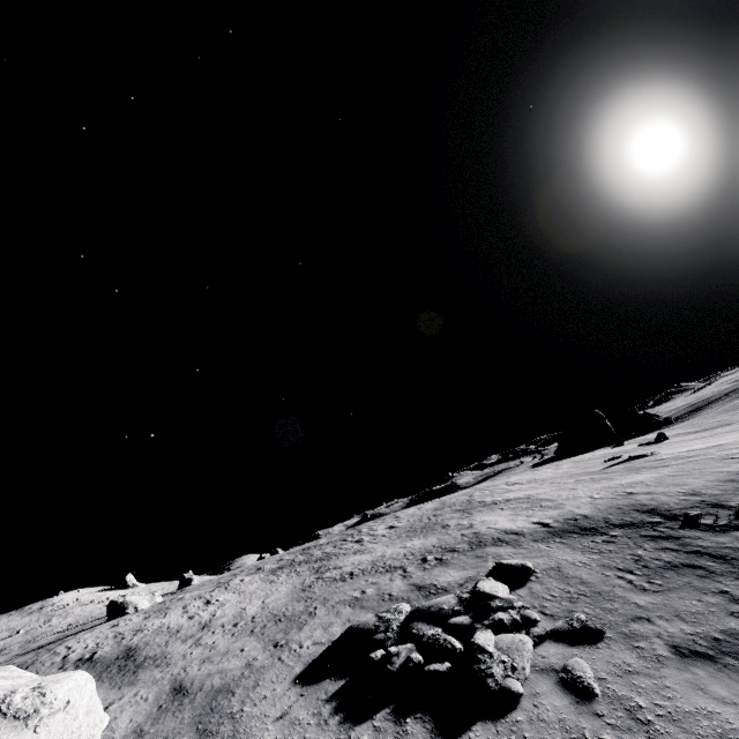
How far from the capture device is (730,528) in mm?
12102

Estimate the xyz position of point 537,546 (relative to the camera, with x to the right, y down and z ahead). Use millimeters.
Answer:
(6593, 6955, 14500)

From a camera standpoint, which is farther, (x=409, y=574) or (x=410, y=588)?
(x=409, y=574)

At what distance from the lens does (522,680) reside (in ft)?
24.8

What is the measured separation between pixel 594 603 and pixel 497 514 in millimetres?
12186

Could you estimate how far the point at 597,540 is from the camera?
13.7 meters

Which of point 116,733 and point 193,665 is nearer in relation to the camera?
point 116,733

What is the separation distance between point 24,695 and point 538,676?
9.94m

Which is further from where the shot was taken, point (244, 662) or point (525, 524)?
point (525, 524)

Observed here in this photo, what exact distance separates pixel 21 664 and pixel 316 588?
44.5 feet

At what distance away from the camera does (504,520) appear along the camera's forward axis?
19703 millimetres

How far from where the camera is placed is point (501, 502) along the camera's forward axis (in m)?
24.6

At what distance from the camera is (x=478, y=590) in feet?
34.5

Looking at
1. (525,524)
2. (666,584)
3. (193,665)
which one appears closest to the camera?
(666,584)

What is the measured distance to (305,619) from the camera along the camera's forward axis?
1291 cm

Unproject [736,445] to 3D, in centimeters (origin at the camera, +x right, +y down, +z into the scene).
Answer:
(2425, 500, 2444)

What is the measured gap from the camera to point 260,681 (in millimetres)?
9445

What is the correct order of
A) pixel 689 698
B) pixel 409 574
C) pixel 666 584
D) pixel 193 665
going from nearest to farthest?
pixel 689 698, pixel 666 584, pixel 193 665, pixel 409 574

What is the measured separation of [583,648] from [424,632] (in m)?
3.60

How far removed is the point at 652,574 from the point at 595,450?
56935 mm

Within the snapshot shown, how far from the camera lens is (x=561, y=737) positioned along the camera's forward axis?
20.4 ft

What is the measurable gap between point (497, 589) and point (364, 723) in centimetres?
493

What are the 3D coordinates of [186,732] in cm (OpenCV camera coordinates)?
(-410, 813, 827)
